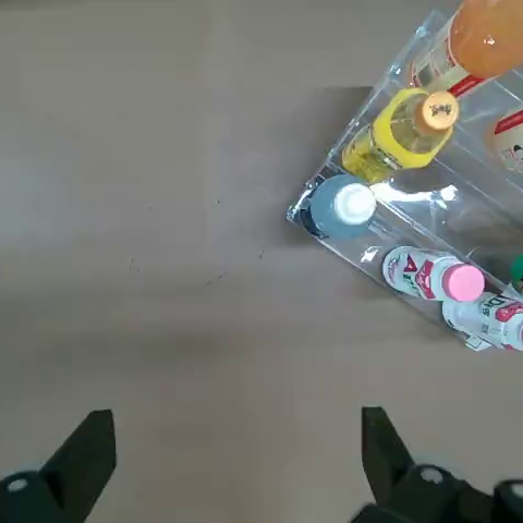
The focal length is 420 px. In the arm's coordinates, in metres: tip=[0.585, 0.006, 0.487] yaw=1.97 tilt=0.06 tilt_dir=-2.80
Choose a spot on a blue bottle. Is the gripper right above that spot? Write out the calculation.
Blue bottle: pixel (342, 204)
Going straight down, the gripper lands at: (259, 281)
Gap right in the image ≈ 0.083 m
Gap up in the image ≈ 0.097 m
Image right, in the arm's axes = (cos(yaw), sin(yaw)) = (cos(1.97), sin(1.97)) = (-0.389, 0.921)
Image up, in the arm's axes = (-sin(yaw), cos(yaw)) = (-0.921, -0.389)
Move = gap right × image right + gap up × image up = 0.083 × (-0.389, 0.921) + 0.097 × (-0.921, -0.389) = (-0.122, 0.039) m
Goal = tip + move = (0.585, 0.006) + (-0.122, 0.039) = (0.463, 0.045) m
Distance to move = √((-0.122)² + 0.039²) = 0.128 m
Lined up (within 0.02 m)? 0.128 ≥ 0.02, so no
